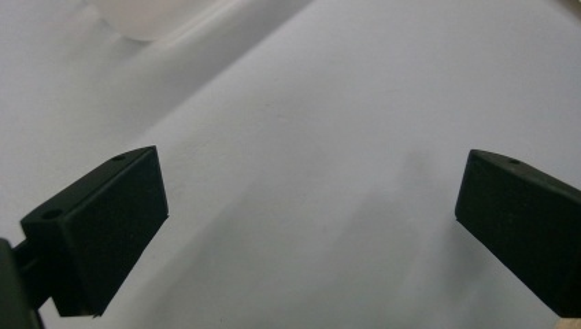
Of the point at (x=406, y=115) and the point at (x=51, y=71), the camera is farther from the point at (x=51, y=71).
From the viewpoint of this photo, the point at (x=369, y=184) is 12 cm away.
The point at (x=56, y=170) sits 14 cm from the camera.
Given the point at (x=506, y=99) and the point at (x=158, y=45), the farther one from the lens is the point at (x=158, y=45).
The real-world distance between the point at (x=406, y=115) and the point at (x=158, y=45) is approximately 14 cm.
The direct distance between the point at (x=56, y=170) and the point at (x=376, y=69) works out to 16 cm.
